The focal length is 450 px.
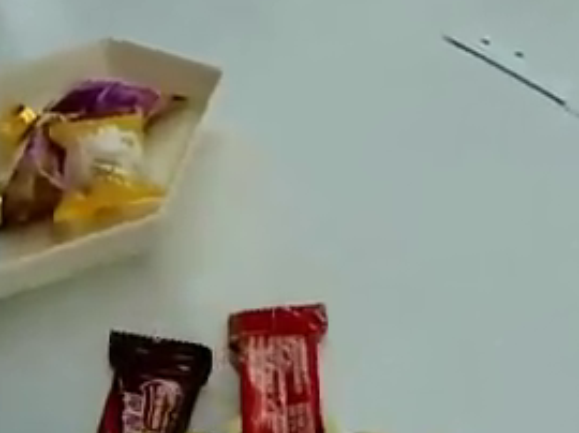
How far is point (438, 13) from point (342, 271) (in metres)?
0.36

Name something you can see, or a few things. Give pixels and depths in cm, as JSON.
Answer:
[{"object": "dark brown packet", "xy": [146, 395], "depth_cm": 13.5}, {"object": "cream tray", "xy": [16, 286], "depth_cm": 16.2}, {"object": "red snack packet", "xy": [279, 380], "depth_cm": 14.3}, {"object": "round white table", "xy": [530, 286], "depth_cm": 18.1}]

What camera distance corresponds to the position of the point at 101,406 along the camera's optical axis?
143 mm

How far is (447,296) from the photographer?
17.8 centimetres

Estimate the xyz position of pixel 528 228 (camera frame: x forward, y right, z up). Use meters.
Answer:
(0.207, 0.121, -0.005)

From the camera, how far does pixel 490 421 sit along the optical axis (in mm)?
139

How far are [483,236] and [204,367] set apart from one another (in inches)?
5.53

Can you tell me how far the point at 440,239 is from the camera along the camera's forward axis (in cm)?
20.1

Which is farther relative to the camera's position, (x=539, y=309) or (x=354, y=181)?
(x=354, y=181)

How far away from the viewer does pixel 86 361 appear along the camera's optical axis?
0.16 meters

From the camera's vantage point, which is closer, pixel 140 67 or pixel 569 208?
pixel 569 208

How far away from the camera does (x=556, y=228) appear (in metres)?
0.21

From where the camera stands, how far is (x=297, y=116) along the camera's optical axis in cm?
27.0

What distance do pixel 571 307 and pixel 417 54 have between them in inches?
9.57

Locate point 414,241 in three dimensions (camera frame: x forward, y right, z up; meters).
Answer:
(0.200, 0.057, -0.011)

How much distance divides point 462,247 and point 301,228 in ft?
0.24

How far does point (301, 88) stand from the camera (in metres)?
0.29

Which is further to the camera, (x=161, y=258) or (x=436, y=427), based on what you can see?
(x=161, y=258)
